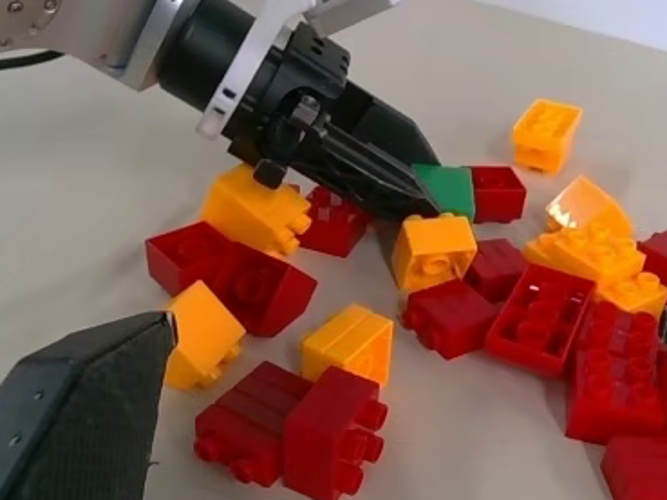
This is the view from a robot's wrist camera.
<question>Compute the depth of the point at x=476, y=157 in camera coordinates. Reply in plain English.</question>
<answer>That's 458 mm.</answer>
<question>Who's closer to the camera, the point at x=333, y=421 or the point at x=205, y=401? Reply in plain English.</question>
<answer>Closer: the point at x=333, y=421</answer>
<question>How far are the point at x=546, y=309 and the point at x=476, y=157 from each other? Reply in plain English.</question>
<answer>191 mm</answer>
<question>At what distance from the camera does the point at x=230, y=123 appear? Reply in plain English.</question>
<answer>I'd say 298 mm.</answer>
<question>Along the viewing direction, how far away is the point at x=234, y=307? Reply in plain English.</question>
<answer>That's 295 mm.</answer>
<question>How far away from the viewer does the point at x=338, y=168 sit? Reply in plain English.</question>
<answer>Close to 314 mm.</answer>
